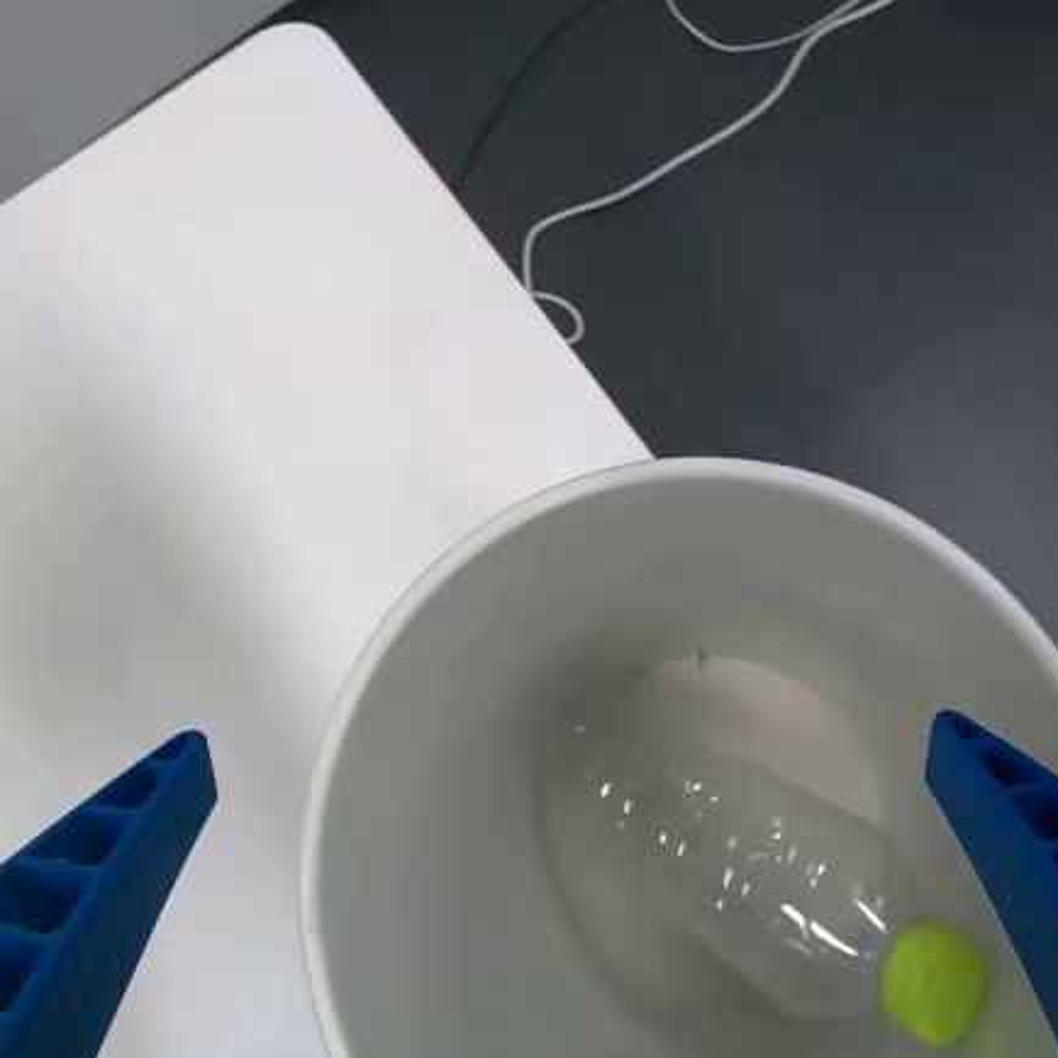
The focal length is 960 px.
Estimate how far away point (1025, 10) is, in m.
1.406
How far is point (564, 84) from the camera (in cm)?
150.8
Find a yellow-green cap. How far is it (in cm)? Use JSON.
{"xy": [932, 983], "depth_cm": 27.2}
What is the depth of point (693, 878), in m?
0.435
